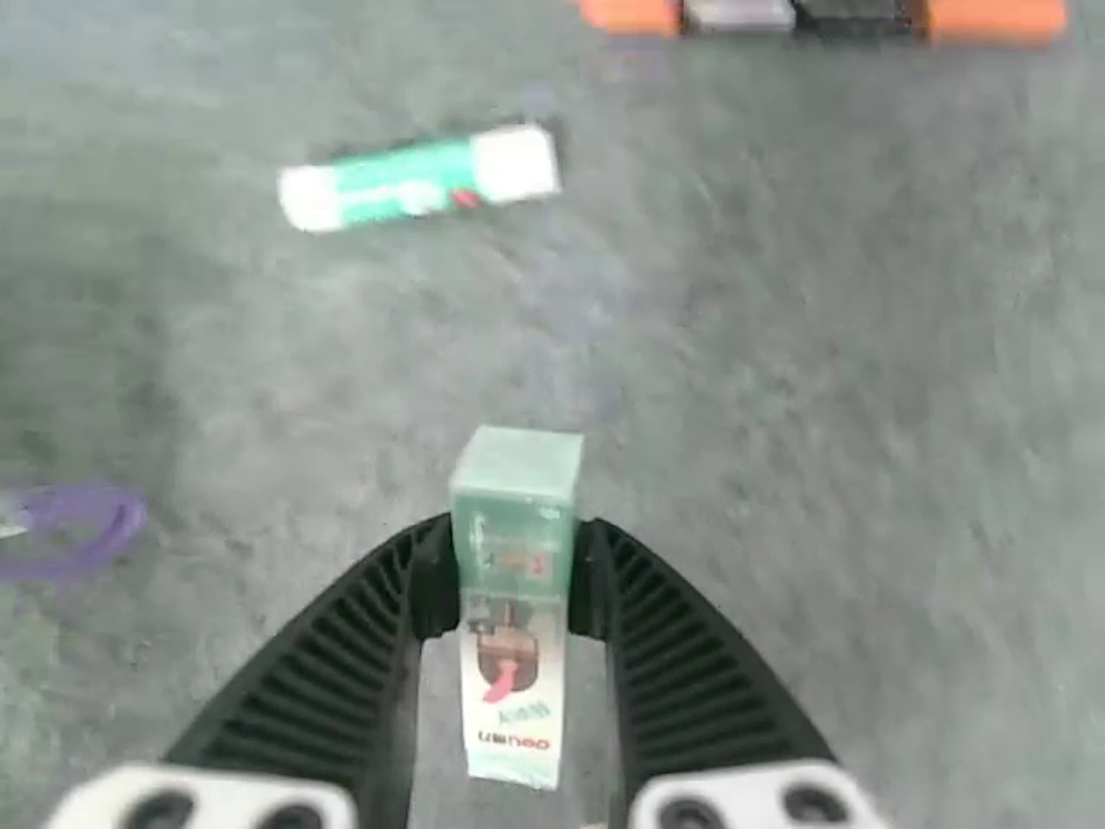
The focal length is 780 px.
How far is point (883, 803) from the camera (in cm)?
26.2
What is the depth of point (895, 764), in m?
0.261
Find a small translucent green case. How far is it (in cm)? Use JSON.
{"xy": [513, 499], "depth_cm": 11.7}
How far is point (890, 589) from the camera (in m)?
0.258
